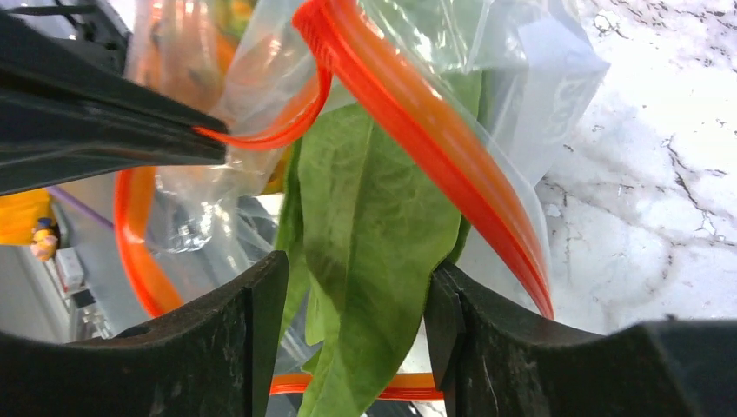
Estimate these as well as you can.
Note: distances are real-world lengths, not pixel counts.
Q1. how far away is point (421, 360) from point (563, 245)
A1. ~11.4 centimeters

Q2. Which sits in front relative to the camera, point (563, 245) or point (526, 165)?
A2. point (526, 165)

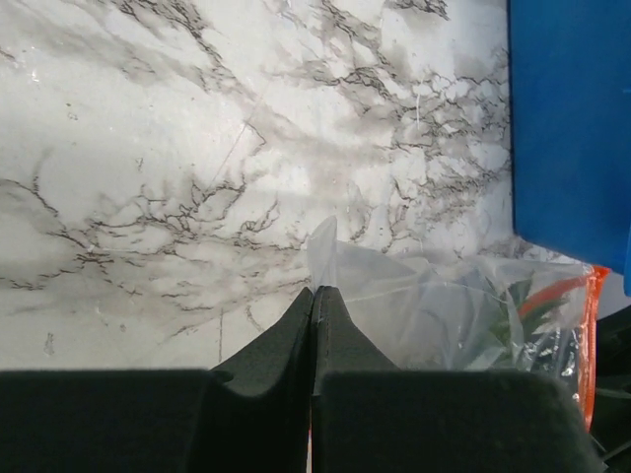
Q3. how far away is point (335, 378) from point (353, 158)
A3. ~26.0 centimeters

Q4. Which sits in front relative to the camera, point (174, 288) or point (578, 217)?
A4. point (174, 288)

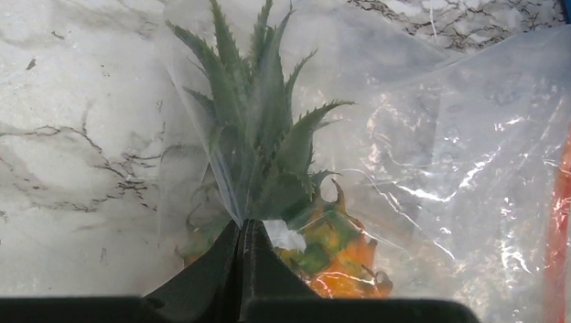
Q5. how far away is point (46, 256) from point (490, 8)
A5. ~35.7 centimeters

Q6. Which sits in front relative to the camera, point (490, 8) or point (46, 256)?
A6. point (46, 256)

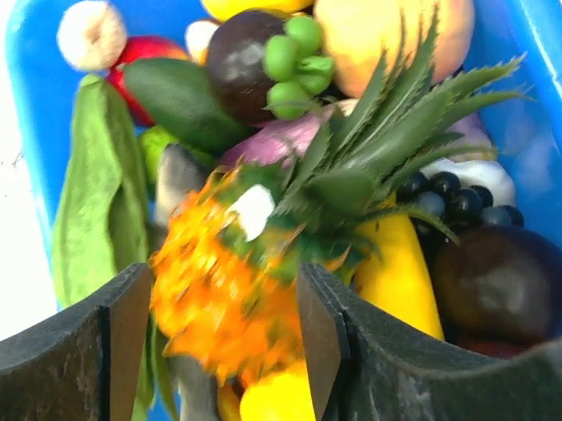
Q7. how far away is point (178, 299) from point (415, 338)
A7. ~13.2 centimeters

Q8. Which sits in front relative to the camera, point (415, 338) or point (366, 178)?
A8. point (415, 338)

